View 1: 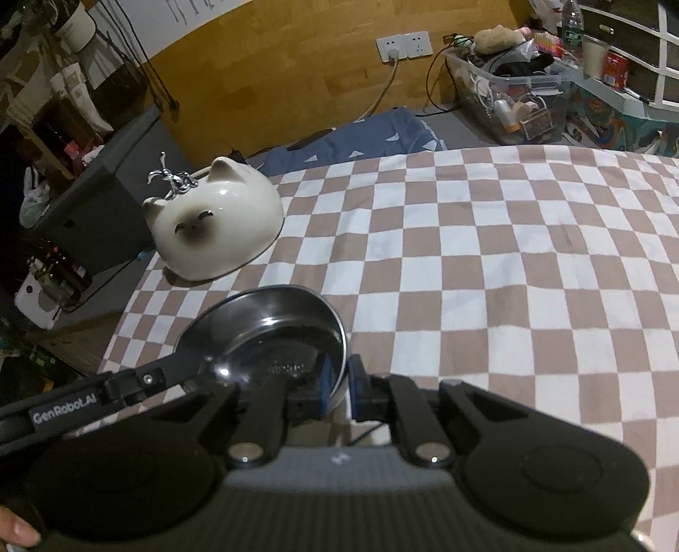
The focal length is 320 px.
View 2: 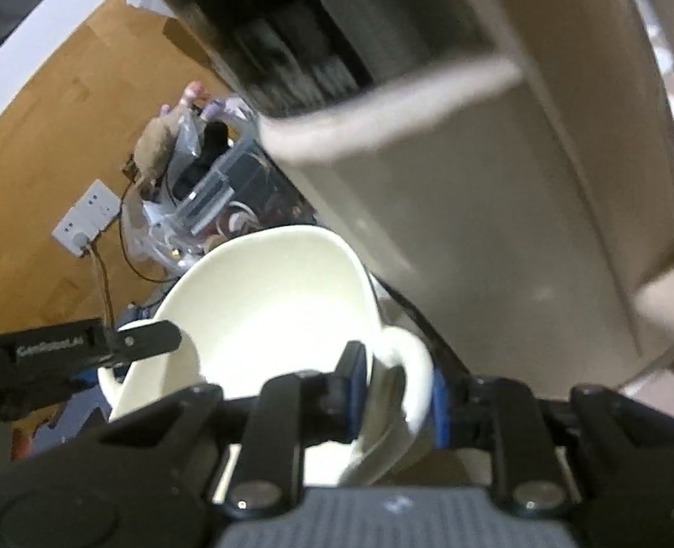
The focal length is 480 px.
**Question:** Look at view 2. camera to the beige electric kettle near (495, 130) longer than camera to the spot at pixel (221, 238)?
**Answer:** no

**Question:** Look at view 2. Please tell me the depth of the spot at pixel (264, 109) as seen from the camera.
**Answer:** 124 millimetres

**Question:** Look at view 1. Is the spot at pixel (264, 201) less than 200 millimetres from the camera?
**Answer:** no

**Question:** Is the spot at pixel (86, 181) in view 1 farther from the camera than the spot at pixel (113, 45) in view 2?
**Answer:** no

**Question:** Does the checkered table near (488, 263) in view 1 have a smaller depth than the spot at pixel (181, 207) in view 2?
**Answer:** yes

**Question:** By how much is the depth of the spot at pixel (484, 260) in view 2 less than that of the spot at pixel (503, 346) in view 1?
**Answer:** 95 millimetres

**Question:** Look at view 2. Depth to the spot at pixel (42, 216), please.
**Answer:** 918 millimetres

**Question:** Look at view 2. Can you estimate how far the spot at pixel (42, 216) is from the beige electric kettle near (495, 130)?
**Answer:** 1084 millimetres

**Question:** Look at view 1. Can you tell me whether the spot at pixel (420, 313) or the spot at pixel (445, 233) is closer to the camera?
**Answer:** the spot at pixel (420, 313)

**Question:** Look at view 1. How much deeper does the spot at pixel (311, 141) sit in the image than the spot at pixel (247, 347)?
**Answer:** 739 millimetres

